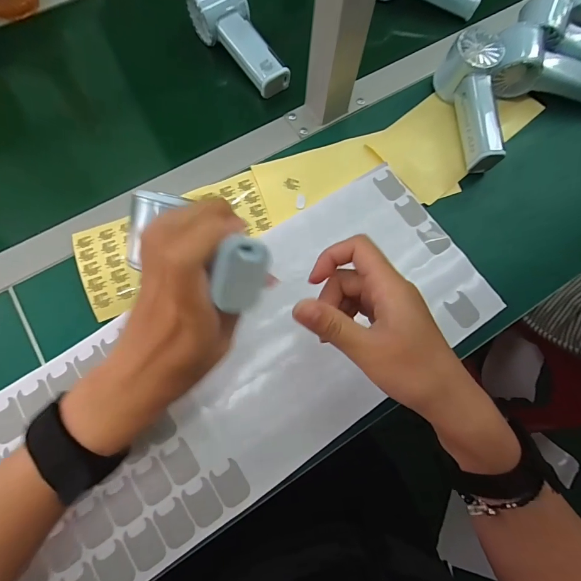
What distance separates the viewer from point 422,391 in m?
0.203

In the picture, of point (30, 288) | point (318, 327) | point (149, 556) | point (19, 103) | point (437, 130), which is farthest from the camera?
point (19, 103)

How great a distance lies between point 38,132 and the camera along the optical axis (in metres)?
0.575

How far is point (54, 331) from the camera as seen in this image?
0.342m

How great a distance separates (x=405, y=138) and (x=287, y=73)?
159mm

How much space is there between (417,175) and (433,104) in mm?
103

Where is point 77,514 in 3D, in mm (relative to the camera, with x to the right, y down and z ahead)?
(-170, 179, 283)

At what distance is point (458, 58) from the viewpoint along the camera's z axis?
39.8cm

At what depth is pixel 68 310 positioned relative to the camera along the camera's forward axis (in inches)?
13.73

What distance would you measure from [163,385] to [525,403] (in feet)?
3.828

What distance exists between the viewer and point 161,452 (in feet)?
0.972

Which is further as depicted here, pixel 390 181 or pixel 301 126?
pixel 301 126

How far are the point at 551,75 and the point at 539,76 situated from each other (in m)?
0.021

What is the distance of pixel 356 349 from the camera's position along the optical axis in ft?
0.700

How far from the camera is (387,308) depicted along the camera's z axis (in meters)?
0.214

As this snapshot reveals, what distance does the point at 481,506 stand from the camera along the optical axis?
0.762 feet

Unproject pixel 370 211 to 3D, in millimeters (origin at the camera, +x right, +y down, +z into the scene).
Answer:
(85, -84, 375)

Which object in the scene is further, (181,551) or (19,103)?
(19,103)

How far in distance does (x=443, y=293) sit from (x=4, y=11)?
62.1 cm

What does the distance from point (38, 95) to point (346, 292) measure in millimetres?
604

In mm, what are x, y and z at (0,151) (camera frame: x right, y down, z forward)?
(-459, -220, 561)

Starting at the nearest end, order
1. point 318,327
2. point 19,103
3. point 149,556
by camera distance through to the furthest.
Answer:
1. point 318,327
2. point 149,556
3. point 19,103

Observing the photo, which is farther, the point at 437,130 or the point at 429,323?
the point at 437,130
